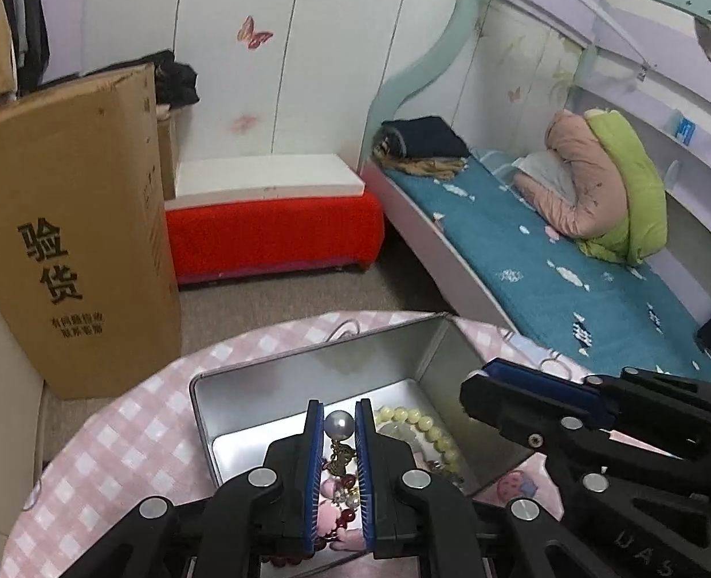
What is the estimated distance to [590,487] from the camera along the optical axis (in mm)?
63

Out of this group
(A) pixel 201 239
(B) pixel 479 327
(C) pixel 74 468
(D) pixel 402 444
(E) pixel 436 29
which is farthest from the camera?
(E) pixel 436 29

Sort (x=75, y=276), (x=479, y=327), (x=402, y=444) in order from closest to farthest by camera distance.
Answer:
(x=402, y=444)
(x=479, y=327)
(x=75, y=276)

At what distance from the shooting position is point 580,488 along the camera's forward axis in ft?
0.210

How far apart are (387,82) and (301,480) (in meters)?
1.485

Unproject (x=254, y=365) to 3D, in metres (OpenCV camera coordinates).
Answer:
(-0.045, 0.034, 0.151)

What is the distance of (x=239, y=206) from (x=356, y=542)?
105.1cm

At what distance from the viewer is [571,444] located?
3.22 inches

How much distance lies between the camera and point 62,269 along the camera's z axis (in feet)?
1.833

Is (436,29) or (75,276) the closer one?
(75,276)

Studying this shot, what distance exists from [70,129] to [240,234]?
71.6cm

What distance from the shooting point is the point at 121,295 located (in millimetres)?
668

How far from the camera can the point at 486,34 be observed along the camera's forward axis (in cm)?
120.1

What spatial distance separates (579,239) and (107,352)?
1.629 m

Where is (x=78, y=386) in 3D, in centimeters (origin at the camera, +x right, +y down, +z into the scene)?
(-80.6, 26.4, 76.9)

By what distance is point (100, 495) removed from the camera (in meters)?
0.136

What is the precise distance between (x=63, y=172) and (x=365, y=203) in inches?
37.49

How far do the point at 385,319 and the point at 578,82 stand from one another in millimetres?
2058

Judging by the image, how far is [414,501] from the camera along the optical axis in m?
0.069

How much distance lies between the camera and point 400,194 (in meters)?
1.220

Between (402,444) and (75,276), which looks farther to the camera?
(75,276)

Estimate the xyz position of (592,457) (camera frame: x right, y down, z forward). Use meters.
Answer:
(0.067, 0.045, 0.074)

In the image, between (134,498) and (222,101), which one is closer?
(134,498)
